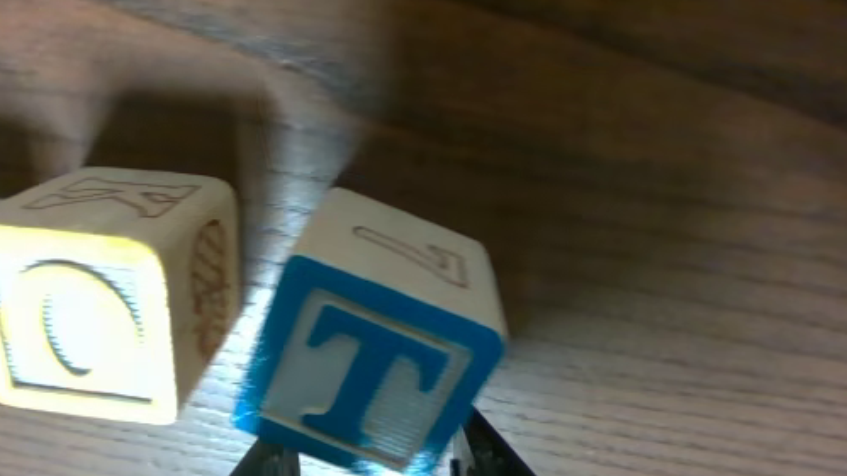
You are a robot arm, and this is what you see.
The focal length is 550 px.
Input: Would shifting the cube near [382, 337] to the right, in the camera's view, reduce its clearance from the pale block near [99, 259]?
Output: No
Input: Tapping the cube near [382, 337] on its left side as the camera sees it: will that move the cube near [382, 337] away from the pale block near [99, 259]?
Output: Yes
